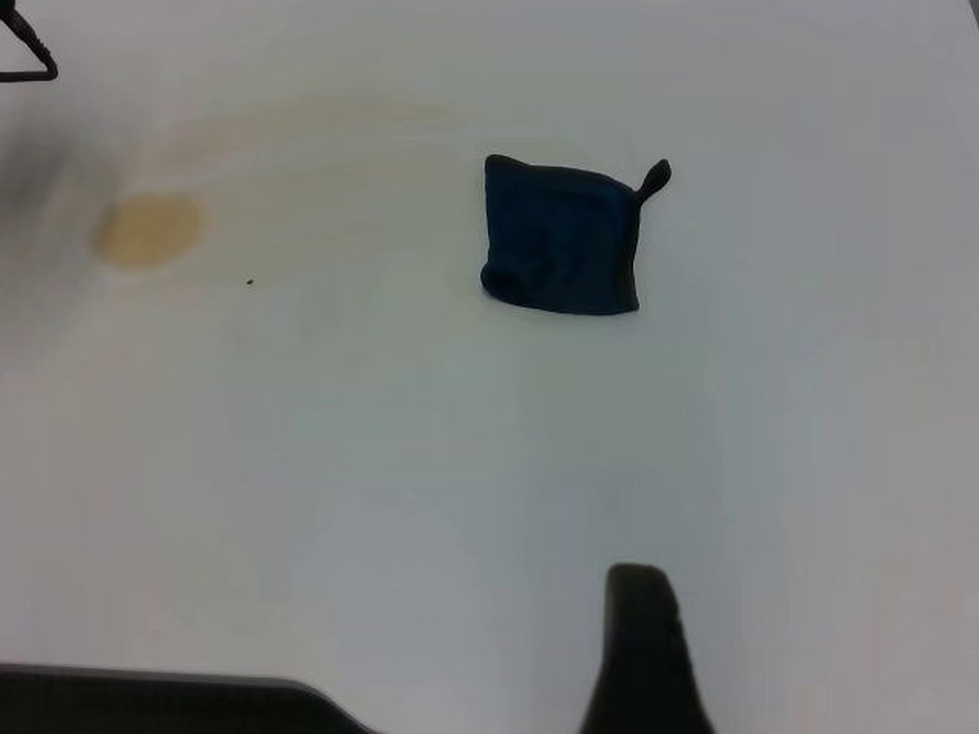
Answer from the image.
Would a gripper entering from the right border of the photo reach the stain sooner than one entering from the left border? no
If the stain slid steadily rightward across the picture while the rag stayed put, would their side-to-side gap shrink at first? yes
